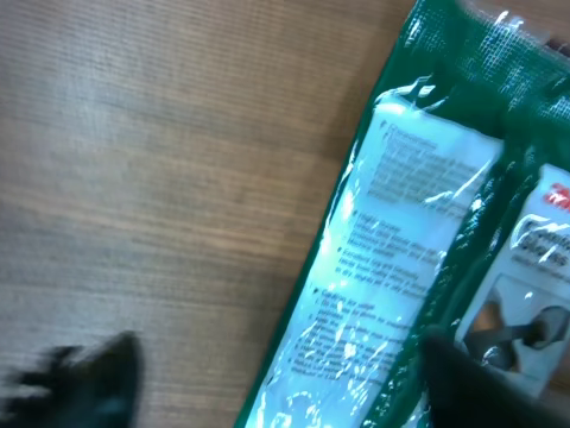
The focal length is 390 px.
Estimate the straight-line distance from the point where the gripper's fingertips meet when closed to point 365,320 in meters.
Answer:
0.070

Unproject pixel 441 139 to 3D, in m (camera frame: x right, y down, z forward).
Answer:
(0.059, -0.028, 0.146)

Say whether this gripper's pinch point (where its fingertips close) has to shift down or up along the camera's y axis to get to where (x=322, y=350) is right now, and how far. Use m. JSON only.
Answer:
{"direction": "down", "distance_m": 0.021}

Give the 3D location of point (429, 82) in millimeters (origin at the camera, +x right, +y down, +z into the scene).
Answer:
(54, -49, 144)

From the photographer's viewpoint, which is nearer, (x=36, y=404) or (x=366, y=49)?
(x=36, y=404)

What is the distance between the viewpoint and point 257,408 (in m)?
0.160

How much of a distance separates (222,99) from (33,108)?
68 mm

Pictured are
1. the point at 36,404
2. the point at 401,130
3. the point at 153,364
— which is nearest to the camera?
the point at 36,404

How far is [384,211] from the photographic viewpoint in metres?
0.147

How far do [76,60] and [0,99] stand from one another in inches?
1.22

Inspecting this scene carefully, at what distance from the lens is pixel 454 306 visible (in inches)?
6.23

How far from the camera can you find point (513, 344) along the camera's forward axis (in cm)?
16.4

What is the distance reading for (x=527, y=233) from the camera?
6.02 inches

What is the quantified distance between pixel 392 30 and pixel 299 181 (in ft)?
0.220

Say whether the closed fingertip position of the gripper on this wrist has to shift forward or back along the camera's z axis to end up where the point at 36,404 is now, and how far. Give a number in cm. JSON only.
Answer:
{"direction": "back", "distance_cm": 3.3}

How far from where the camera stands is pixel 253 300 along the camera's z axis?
16.4cm

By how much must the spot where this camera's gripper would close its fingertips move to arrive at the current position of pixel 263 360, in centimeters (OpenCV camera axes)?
(-0.9, 3.1, 7.6)

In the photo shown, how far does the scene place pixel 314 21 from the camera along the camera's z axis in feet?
0.466

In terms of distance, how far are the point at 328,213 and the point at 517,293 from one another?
0.285ft

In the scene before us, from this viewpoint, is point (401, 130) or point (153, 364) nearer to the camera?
point (401, 130)

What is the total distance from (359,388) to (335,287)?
4.8 centimetres

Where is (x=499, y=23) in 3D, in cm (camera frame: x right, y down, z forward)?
(8.3, -7.4, 14.8)

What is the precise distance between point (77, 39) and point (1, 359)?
0.132 metres

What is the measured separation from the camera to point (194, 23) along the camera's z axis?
0.138 metres

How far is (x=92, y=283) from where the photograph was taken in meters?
0.155

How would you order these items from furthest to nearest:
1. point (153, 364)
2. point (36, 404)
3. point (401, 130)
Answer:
point (153, 364) → point (401, 130) → point (36, 404)

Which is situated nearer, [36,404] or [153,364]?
[36,404]
